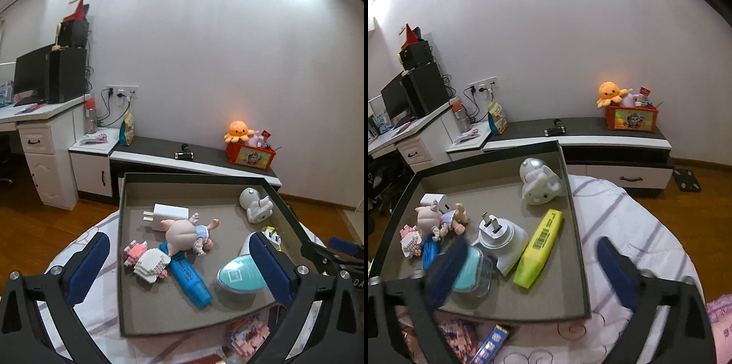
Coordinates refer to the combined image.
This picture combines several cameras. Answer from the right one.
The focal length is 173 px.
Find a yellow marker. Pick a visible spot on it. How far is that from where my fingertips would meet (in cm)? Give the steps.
Where the fingertips would meet: pixel (532, 239), depth ≈ 12.9 cm
Yellow marker: pixel (539, 248), depth ≈ 18.2 cm
Forward = object depth - fingertip depth = 18.2 - 12.9 = 5.3 cm
Right of the fingertips ≈ 0.7 cm
Down from the fingertips ≈ 2.5 cm
Distance = √(forward² + right² + down²) = √(5.3² + 0.7² + 2.5²) = 5.9 cm
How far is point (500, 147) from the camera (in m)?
1.031
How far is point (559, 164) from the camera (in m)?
0.269
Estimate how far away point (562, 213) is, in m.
0.226
